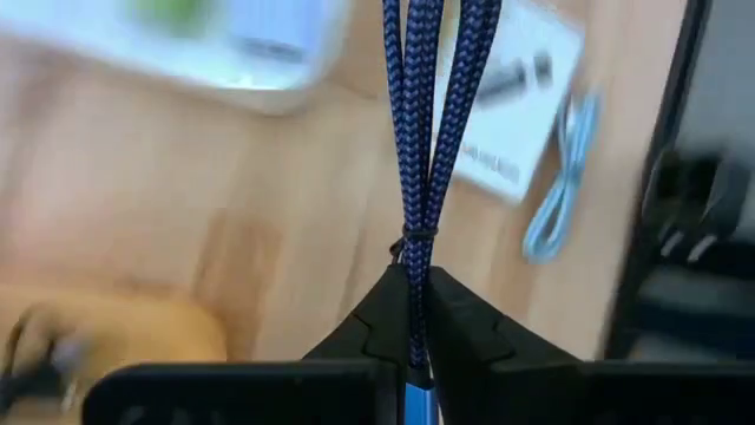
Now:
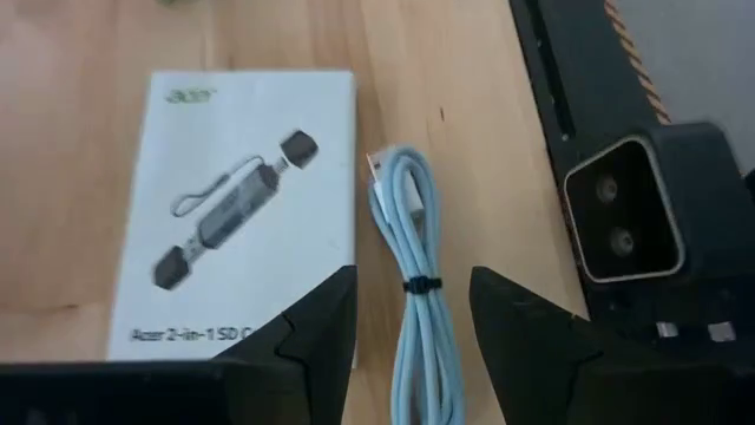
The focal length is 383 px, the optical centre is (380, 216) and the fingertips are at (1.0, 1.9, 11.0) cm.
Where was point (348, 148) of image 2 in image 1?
[567, 78]
